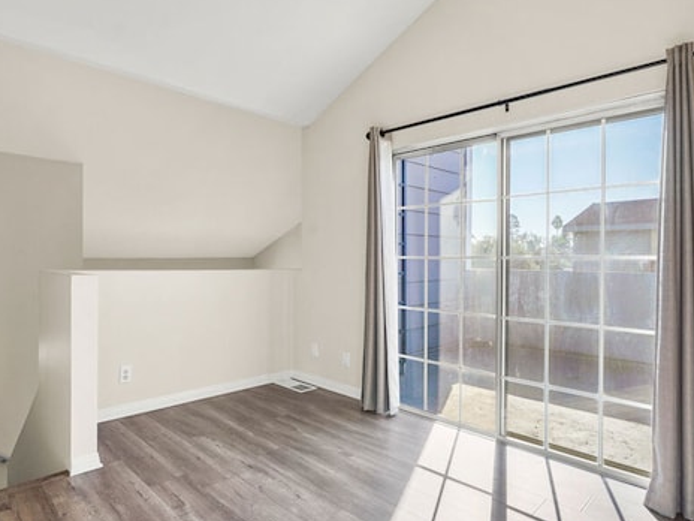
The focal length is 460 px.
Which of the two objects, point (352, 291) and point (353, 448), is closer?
point (353, 448)

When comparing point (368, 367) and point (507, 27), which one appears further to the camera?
point (368, 367)

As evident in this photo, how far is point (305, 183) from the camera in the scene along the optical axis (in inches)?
170

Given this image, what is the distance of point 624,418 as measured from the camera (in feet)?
8.61

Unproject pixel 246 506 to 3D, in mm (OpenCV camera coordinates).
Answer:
(-499, 1211, 2248)

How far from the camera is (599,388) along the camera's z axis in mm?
2697

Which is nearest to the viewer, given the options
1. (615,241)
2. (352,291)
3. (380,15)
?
(615,241)

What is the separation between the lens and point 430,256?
3498 mm

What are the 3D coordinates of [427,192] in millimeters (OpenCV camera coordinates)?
(600, -514, 3527)

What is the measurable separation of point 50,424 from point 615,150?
12.6 feet

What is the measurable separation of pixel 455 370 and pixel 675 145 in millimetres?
1885

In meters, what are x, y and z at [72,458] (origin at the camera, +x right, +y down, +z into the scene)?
(-1.54, 1.11, 2.52)

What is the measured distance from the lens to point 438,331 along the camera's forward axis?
3.45 meters

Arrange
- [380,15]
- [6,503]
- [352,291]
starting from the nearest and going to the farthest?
[6,503] < [380,15] < [352,291]

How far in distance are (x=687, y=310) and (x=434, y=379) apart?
5.60 feet

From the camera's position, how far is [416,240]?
360 cm

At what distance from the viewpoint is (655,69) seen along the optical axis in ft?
7.84

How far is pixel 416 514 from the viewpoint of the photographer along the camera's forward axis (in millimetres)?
2201

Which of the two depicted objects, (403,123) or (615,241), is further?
(403,123)

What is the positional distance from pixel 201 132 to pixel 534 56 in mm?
2329

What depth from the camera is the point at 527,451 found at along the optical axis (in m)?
2.91

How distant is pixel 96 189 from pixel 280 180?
5.05 ft

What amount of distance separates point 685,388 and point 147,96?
138 inches
